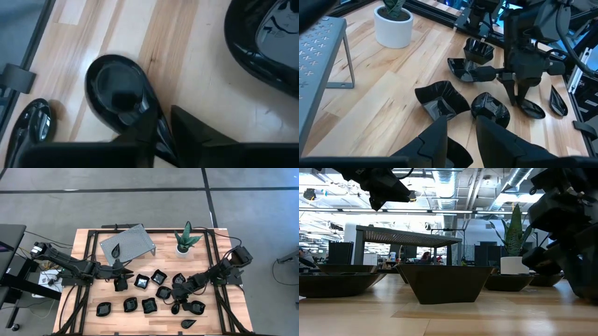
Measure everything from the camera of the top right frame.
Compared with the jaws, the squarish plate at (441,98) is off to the left.
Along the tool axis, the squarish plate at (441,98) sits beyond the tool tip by 23.7 cm.
